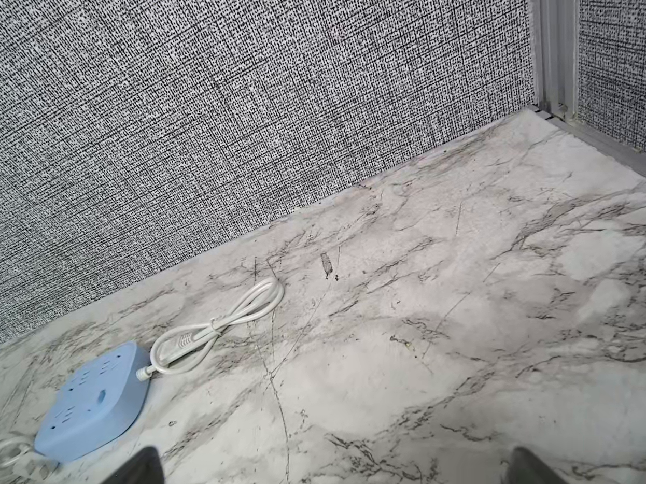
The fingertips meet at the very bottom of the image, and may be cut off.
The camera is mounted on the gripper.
Straight-line range from the fingertips to the blue socket block at [97, 406]: thirteen inches.
